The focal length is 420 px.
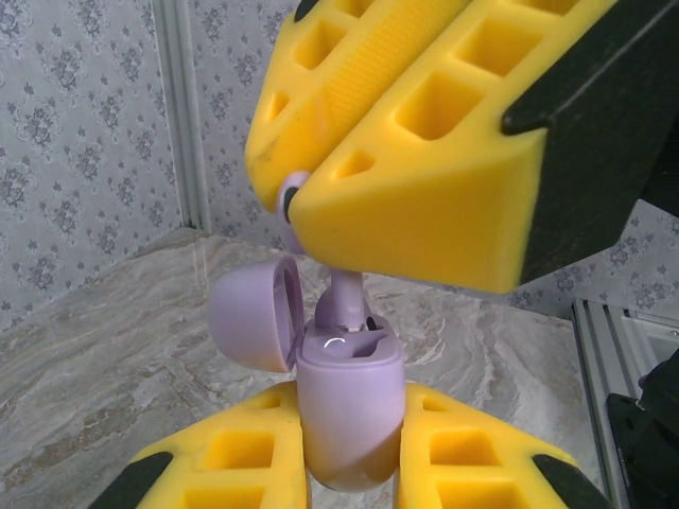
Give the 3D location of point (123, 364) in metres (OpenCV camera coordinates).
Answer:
(-0.265, 0.131, 0.494)

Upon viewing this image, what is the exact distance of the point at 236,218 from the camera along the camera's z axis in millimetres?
851

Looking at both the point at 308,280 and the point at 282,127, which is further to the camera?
the point at 308,280

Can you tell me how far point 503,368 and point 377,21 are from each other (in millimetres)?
529

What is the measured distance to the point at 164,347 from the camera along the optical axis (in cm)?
52.4

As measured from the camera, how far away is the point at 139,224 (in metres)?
0.746

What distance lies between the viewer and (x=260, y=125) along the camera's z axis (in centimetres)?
7.9

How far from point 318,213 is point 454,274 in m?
0.025

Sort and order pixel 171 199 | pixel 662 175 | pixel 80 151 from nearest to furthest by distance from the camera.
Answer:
pixel 662 175, pixel 80 151, pixel 171 199

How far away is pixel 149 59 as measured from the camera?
689mm

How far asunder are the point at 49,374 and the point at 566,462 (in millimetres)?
566

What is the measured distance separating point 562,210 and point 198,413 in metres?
0.459

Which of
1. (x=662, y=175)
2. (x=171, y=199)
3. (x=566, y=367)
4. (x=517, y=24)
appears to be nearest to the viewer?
(x=517, y=24)

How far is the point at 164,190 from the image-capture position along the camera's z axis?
78.7cm

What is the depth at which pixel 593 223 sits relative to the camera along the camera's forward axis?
7.2 cm

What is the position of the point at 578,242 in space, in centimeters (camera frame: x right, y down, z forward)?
(4.2, -0.2, 7.4)

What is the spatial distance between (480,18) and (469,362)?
0.522 m

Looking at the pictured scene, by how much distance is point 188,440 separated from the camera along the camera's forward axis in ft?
0.215

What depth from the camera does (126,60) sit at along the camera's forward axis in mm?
650

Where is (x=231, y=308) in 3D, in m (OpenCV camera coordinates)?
(-0.020, 0.009, 0.074)

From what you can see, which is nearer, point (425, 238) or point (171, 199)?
point (425, 238)

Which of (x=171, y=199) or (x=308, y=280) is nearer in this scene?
(x=308, y=280)

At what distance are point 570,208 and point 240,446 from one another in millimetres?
65
